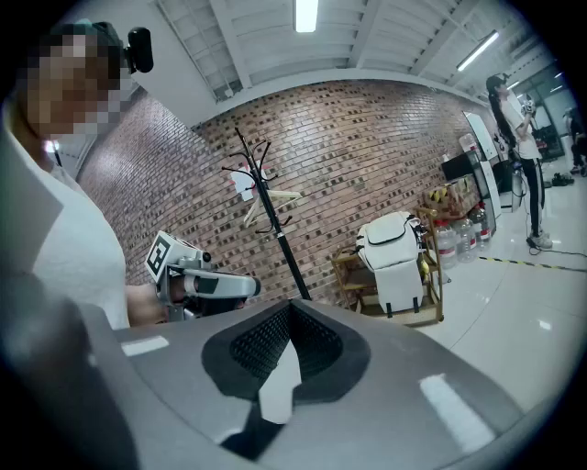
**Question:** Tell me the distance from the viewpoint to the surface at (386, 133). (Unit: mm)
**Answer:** 1164

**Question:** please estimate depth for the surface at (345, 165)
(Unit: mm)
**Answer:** 1170

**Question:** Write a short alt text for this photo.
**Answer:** A fisheye view from a gripper shows a room with two people, a coat stand and a white bag on a wooden stand.

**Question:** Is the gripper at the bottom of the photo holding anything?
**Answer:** Nothing that can be clearly seen

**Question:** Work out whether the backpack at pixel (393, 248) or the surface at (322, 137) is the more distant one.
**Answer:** surface at (322, 137)

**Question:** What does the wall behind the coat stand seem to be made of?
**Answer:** Brick, or a brick-patterned covering

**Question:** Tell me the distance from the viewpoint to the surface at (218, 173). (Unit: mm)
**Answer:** 1180

